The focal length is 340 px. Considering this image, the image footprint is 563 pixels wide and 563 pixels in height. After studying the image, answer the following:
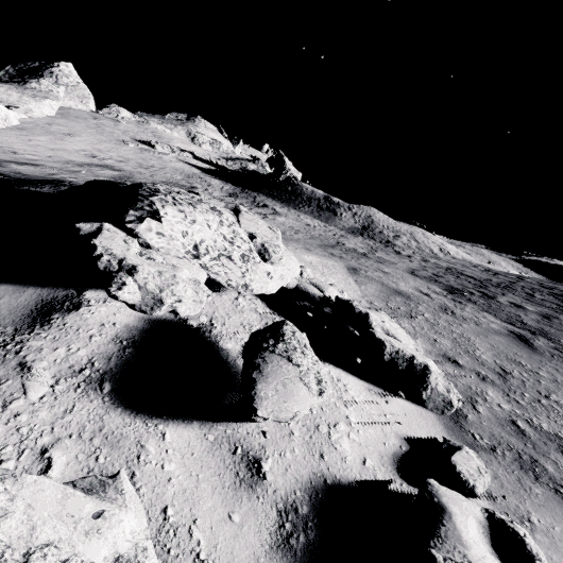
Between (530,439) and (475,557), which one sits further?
(530,439)

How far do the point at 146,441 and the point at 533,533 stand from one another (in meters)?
2.92

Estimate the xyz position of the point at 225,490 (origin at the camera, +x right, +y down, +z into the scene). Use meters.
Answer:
(-0.32, 1.21, 2.00)

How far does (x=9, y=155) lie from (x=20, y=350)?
21.0 metres

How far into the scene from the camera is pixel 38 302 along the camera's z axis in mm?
2876

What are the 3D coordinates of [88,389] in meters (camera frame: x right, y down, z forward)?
(-1.27, 0.71, 2.25)

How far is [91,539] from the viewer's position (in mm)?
1127

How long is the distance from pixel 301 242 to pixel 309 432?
441 inches

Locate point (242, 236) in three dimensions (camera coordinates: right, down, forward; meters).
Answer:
(-0.44, -0.51, 3.80)

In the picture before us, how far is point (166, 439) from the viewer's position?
2139 mm

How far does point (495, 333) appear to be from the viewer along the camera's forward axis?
6.95m

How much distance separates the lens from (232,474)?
2.10 meters

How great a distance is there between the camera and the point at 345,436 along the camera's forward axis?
2.73m

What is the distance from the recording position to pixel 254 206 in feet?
87.9

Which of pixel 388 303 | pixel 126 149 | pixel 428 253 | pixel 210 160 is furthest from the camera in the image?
pixel 210 160

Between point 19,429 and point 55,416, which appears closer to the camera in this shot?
point 19,429

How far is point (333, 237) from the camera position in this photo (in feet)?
66.0

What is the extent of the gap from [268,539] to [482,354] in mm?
5180

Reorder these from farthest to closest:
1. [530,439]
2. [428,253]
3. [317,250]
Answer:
[428,253] → [317,250] → [530,439]

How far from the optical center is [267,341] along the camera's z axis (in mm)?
2857

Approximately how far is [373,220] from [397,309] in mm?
25414

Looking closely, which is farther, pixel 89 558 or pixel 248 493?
pixel 248 493

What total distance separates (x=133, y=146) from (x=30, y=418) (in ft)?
123
